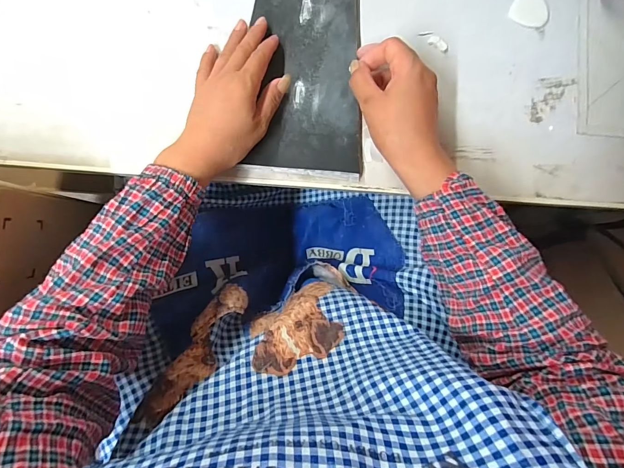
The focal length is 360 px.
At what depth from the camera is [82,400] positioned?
25.2 cm

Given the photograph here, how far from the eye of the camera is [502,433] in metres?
0.211

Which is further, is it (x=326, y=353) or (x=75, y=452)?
(x=326, y=353)

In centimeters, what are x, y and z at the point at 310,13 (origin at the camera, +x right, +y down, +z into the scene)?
(-0.3, -23.9, 37.7)

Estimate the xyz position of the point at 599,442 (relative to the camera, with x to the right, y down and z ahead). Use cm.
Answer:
(16.6, 12.1, 22.9)

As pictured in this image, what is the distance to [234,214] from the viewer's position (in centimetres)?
46.4

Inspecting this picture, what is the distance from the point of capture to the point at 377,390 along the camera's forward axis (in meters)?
0.279

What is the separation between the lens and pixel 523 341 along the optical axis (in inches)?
11.43

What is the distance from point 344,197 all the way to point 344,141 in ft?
0.389

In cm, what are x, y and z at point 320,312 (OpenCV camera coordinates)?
(0.8, 7.7, 36.4)

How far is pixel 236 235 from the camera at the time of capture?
45.8 centimetres

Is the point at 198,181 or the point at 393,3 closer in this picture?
the point at 198,181

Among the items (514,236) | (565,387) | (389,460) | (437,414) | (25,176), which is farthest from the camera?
(25,176)

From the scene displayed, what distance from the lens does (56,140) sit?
34.9 centimetres

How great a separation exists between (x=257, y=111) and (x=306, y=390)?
25.6 centimetres

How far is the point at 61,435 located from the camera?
0.215m

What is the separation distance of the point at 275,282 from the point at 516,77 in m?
0.365

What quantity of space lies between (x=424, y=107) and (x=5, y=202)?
1.207 ft

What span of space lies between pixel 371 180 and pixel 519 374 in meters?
0.214

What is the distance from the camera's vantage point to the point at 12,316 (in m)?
0.238

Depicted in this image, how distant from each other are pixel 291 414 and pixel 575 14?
50.7cm

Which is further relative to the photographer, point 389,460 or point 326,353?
point 326,353

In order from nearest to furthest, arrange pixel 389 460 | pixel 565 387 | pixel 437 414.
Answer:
pixel 389 460
pixel 437 414
pixel 565 387
